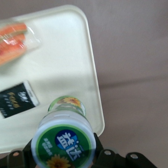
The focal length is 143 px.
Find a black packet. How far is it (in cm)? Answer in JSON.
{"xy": [15, 98], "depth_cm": 27.5}
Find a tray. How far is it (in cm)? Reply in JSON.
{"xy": [67, 55], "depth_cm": 27.8}
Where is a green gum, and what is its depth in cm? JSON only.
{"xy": [63, 148], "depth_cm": 11.7}
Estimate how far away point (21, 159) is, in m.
0.098
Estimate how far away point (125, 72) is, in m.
0.286
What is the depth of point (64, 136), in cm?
11.6
